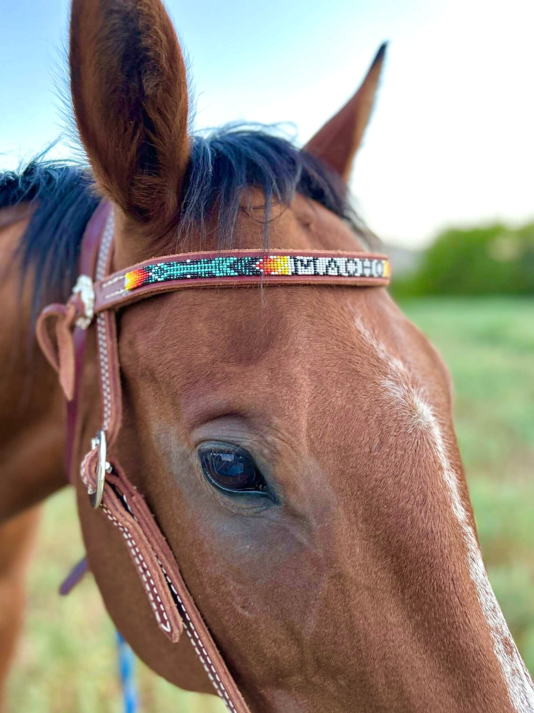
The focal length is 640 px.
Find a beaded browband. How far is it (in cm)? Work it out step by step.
Pixel: (235, 273)
Endpoints: (75, 289), (388, 263)
Span in the image = √((388 - 75)² + (289 - 263)²) = 314 px
Real span ≈ 19.2 cm
Depth = focal length × real span / span in the image = 640 × 19.2 / 314 = 39.1 cm
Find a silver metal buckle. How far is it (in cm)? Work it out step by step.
Pixel: (99, 468)
Endpoints: (97, 507), (102, 430)
Span in the image = √((102 - 97)² + (507 - 430)²) = 77 px
Real span ≈ 4.7 cm
Depth = focal length × real span / span in the image = 640 × 4.7 / 77 = 39.1 cm
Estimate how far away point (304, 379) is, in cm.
35.3
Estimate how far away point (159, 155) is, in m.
0.381
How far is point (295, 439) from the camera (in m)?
0.346
